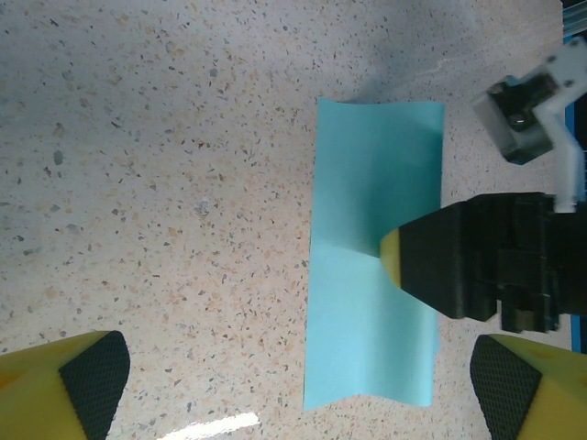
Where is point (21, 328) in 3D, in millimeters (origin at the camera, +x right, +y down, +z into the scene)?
(-100, 40, 130)

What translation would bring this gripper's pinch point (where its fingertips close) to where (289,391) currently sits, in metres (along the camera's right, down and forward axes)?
(-0.004, 0.066, 0.114)

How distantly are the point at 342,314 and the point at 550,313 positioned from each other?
0.116 metres

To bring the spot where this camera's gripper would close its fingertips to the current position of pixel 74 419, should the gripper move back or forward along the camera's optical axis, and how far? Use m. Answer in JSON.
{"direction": "back", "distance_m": 0.020}

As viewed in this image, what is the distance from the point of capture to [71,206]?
0.465 feet

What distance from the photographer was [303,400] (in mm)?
213

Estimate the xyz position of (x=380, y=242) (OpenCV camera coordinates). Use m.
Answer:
(0.062, 0.016, 0.255)

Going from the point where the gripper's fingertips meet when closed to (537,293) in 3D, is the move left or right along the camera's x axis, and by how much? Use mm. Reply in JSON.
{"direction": "right", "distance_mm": 105}

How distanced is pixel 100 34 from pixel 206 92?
0.051 m

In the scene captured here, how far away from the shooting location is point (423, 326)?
249 mm

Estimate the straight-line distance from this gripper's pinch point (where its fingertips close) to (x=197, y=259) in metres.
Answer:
0.096

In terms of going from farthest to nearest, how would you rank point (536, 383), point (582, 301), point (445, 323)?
point (445, 323)
point (582, 301)
point (536, 383)

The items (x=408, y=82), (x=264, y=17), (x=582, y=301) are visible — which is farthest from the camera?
(x=408, y=82)

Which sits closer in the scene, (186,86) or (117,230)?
(117,230)

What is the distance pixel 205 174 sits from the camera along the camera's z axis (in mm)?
179

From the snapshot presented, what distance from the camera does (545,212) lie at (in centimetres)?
15.2

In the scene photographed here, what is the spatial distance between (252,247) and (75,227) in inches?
3.34

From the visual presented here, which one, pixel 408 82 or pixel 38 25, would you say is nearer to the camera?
pixel 38 25

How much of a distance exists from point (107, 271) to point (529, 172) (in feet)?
1.723

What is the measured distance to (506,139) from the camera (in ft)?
0.609

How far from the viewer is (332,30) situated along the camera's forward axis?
0.796 feet

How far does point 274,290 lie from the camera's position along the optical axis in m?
0.203

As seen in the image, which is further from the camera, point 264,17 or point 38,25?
point 264,17

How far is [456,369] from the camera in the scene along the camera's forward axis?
1.089 ft

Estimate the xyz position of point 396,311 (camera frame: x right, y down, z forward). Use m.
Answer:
(0.073, 0.065, 0.253)

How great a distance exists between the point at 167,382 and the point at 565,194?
0.207 meters
